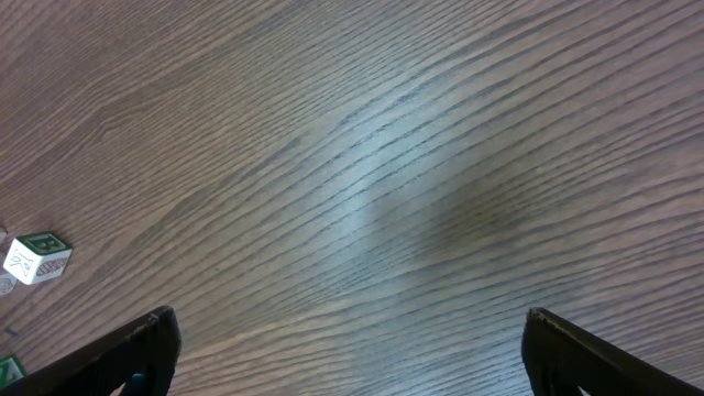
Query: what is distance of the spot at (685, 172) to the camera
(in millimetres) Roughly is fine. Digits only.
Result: 214
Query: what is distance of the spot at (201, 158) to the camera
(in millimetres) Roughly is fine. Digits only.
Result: 283
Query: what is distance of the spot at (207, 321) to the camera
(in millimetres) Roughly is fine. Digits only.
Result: 297
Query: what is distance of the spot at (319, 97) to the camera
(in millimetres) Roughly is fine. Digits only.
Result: 258
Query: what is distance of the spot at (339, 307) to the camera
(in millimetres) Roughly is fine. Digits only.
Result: 270
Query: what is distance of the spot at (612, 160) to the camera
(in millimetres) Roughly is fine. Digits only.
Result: 222
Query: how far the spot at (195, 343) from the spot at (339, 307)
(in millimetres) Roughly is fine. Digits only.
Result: 134
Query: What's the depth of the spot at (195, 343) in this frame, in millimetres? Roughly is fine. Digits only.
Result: 302
